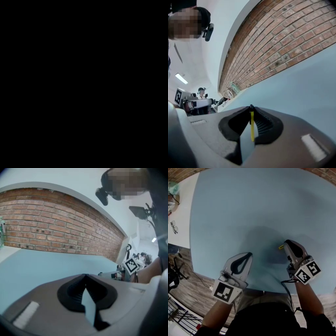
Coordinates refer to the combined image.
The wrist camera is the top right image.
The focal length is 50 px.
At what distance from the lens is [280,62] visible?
1.272 feet

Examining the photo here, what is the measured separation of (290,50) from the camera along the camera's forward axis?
11.30 inches

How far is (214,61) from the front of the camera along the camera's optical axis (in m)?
0.864

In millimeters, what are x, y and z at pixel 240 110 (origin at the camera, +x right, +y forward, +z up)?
(-22, 87, -51)

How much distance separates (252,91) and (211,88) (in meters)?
3.768

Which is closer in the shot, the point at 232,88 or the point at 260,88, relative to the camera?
the point at 260,88

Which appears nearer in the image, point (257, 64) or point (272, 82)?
point (272, 82)

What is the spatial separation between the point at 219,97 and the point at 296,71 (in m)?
3.941

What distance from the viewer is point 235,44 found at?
534 mm

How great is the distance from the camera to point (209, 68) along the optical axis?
57.85 inches

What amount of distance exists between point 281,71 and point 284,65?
0.058 meters

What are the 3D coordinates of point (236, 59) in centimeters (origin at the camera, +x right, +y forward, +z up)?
(-23.0, 67.3, 36.0)

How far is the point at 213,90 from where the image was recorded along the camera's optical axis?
118.25 inches

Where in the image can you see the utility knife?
[252,126]

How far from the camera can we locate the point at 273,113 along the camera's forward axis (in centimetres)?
7.7

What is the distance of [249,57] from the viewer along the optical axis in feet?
1.759

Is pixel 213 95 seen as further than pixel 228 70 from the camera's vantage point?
Yes

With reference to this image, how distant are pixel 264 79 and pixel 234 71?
57.6 cm
